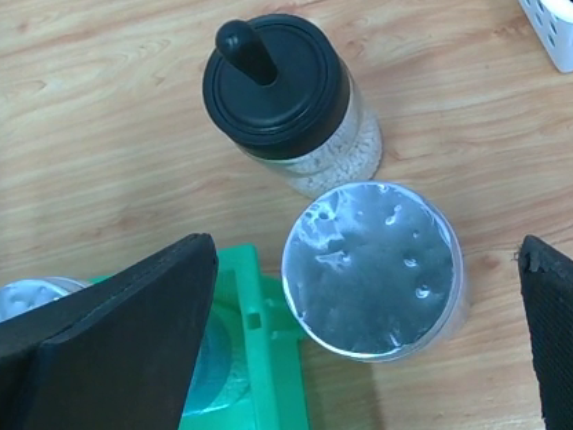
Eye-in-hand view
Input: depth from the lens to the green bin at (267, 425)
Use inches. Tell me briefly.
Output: That's 10.2 inches.
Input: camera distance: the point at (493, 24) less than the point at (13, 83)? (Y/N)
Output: Y
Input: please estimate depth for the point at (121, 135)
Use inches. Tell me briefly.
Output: Somewhere near 16.1 inches.
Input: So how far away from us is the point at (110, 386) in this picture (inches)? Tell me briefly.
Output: It's roughly 4.2 inches from the lens.
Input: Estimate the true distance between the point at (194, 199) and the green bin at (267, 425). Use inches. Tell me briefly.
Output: It comes to 6.5 inches.
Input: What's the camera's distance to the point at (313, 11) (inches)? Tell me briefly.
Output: Roughly 15.0 inches.
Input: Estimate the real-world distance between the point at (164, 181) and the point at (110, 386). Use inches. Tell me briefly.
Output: ~11.6 inches
